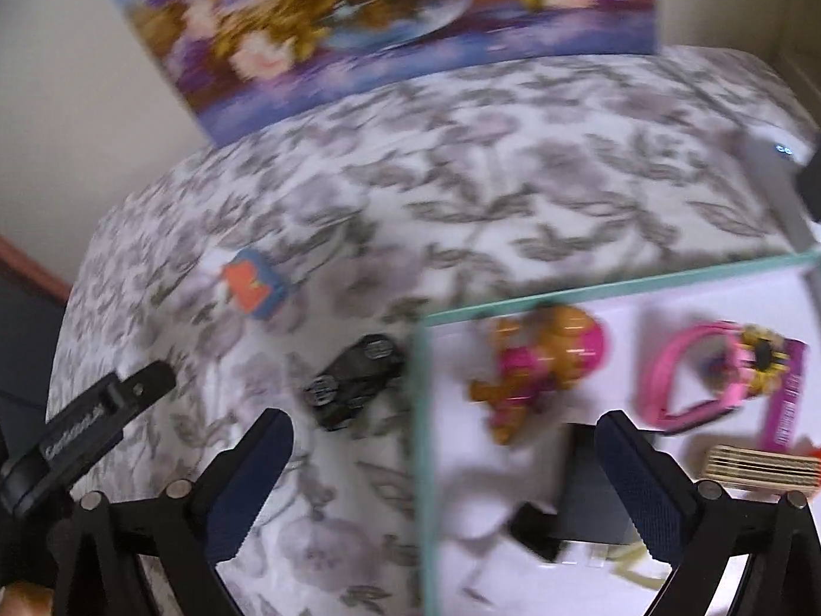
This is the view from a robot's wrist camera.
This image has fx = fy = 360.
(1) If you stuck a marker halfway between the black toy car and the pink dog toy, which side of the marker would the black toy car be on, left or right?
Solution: left
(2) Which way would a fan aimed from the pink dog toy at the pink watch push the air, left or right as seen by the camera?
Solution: right
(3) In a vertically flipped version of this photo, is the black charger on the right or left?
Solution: right
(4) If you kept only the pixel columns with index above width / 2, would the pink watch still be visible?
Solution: yes
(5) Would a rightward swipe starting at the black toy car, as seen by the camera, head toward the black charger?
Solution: yes
